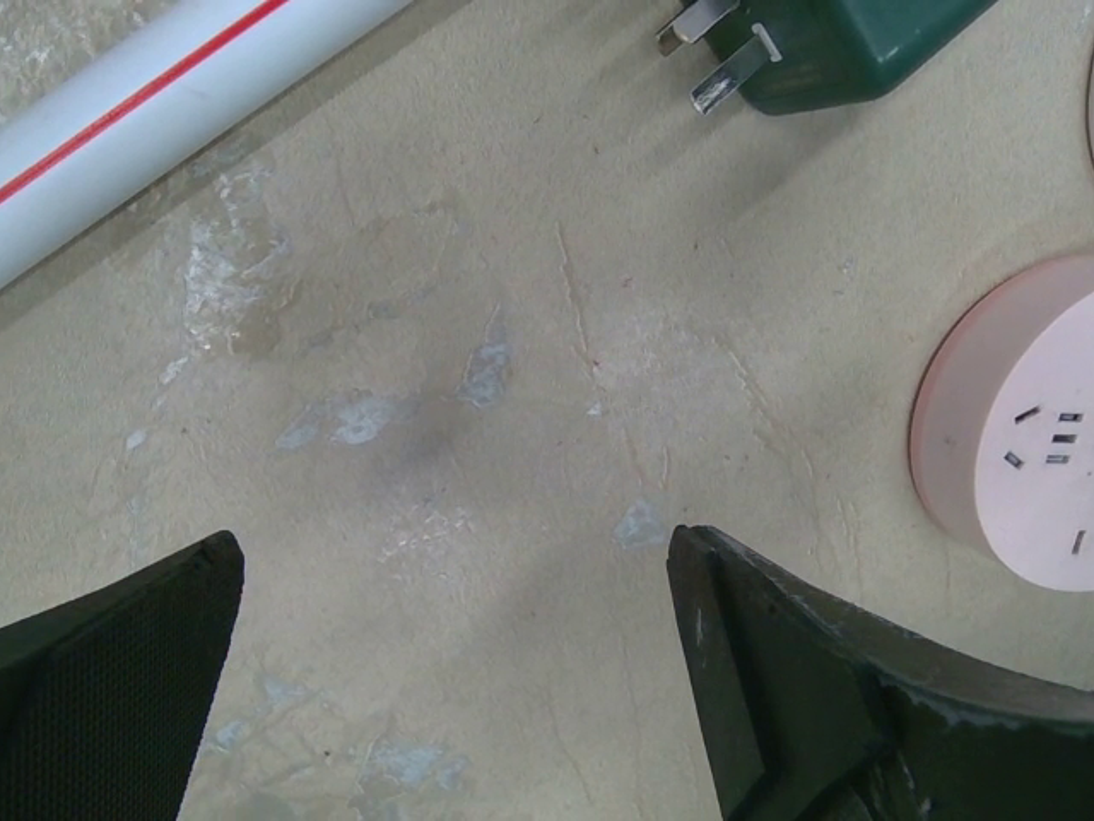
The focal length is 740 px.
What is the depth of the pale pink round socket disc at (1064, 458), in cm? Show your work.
Actual span ≈ 10.0 cm
Opposite edges: (1064, 259), (1064, 589)
Span in the image = 589 − 259 = 330 px
Distance = focal length × actual span / span in the image = 740 × 10.0 / 330 = 22.4 cm
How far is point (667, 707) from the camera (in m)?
0.252
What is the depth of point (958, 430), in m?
0.211
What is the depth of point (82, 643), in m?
0.086
